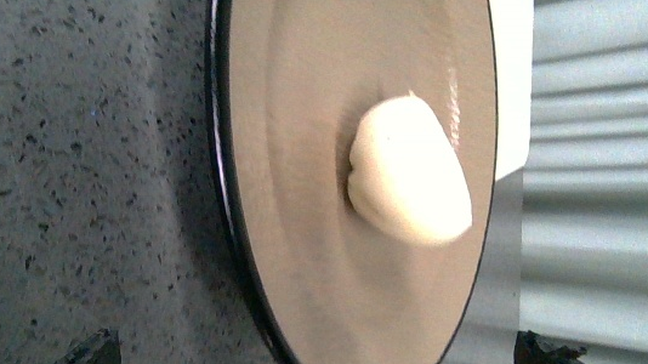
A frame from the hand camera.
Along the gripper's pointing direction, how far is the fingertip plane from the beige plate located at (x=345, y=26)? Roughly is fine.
138 mm
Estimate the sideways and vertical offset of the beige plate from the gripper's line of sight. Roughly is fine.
23 mm right / 46 mm up
